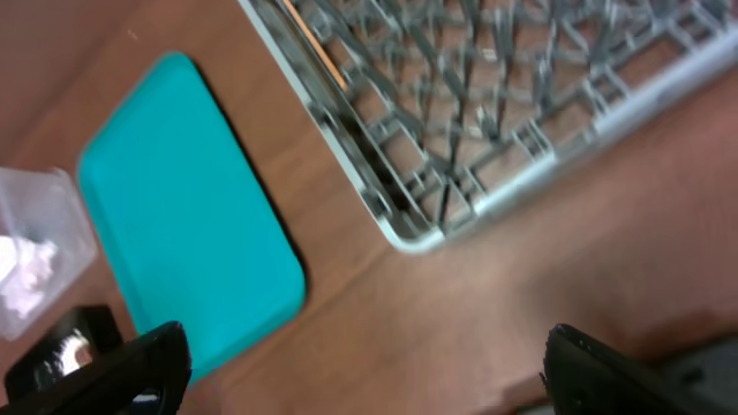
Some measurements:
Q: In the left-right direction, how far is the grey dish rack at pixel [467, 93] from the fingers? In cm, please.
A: Right: 9.8 centimeters.
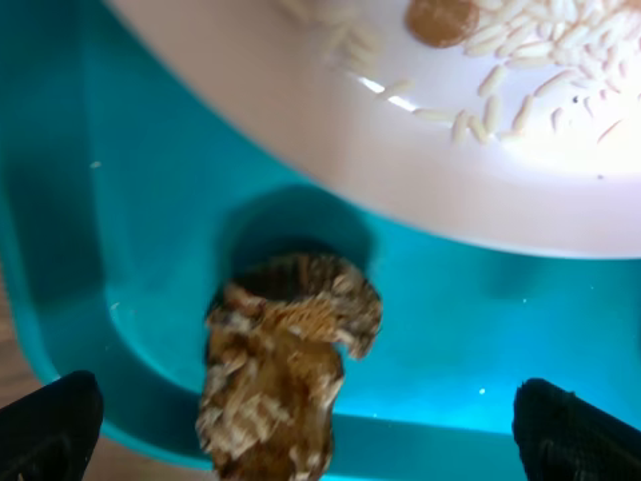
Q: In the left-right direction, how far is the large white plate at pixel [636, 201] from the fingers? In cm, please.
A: Right: 6.2 centimeters.
